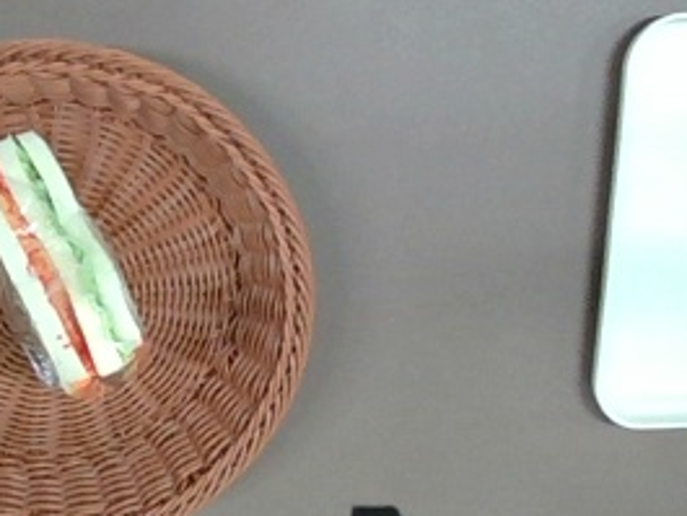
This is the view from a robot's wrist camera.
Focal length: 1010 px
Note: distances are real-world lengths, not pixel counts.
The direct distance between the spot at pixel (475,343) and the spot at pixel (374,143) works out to 146 mm.
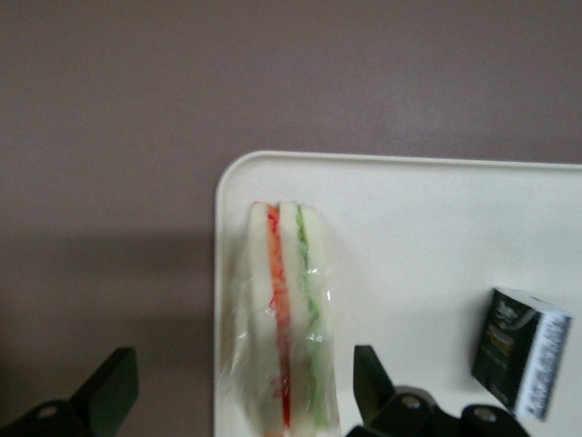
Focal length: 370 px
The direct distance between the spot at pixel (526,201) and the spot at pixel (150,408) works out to 326 mm.
